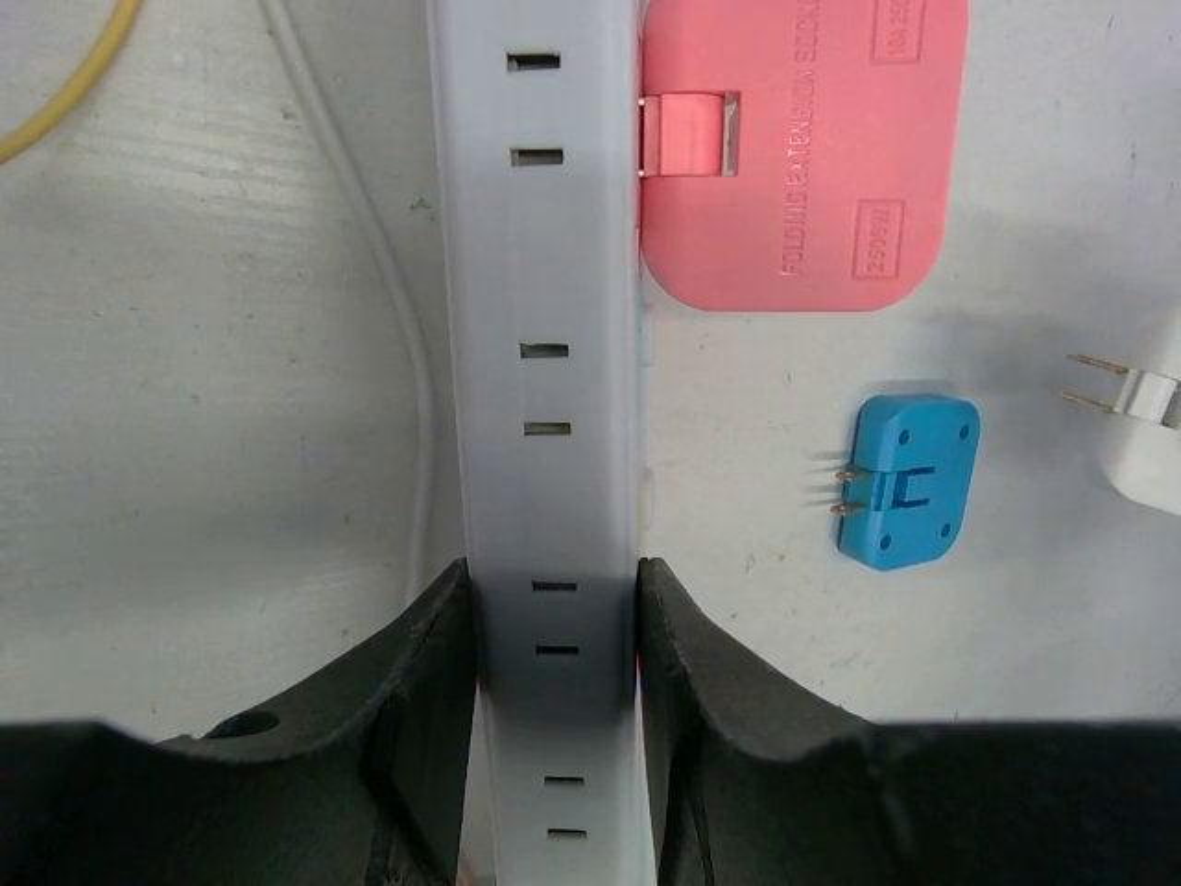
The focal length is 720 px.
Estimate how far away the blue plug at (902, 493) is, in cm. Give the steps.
Real size ≈ 6.5 cm
Edges: (888, 569), (921, 395)
Apparent size = √((921 − 888)² + (569 − 395)²) = 177 px
Depth = focal length × real size / apparent size = 720 × 6.5 / 177 = 26.4 cm
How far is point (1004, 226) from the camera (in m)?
0.28
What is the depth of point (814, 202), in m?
0.13
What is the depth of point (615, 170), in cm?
10.6
